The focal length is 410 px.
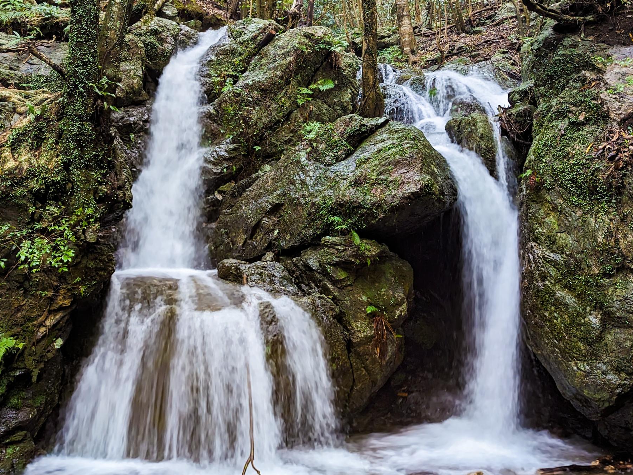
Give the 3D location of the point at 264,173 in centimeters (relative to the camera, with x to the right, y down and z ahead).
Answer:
(-104, -128, 821)

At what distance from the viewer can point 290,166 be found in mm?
7745

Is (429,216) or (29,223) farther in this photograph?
(429,216)

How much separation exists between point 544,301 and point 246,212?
520cm

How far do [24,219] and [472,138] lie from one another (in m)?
7.55

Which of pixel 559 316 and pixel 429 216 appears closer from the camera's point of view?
pixel 559 316

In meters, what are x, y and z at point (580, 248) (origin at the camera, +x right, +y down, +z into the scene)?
(3.54, 0.15, 5.41)

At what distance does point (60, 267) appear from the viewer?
500 cm

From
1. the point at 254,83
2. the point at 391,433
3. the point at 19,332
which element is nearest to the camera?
the point at 19,332

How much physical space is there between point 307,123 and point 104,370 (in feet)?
19.9

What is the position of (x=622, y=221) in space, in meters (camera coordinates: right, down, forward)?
(3.92, -0.20, 5.18)

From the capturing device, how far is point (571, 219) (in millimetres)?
5609

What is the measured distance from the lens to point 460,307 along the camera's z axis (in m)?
7.41

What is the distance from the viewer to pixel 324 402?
5533 mm

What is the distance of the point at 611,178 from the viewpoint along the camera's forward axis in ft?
17.7

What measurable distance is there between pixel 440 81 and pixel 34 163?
382 inches

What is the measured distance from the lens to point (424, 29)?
62.7ft

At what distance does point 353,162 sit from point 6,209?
5.03m

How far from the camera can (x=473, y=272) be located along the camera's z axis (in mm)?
7167

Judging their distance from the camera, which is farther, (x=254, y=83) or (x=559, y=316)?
(x=254, y=83)

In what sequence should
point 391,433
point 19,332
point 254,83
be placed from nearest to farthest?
point 19,332
point 391,433
point 254,83

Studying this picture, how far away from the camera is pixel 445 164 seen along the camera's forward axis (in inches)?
281

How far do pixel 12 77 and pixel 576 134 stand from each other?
9310mm
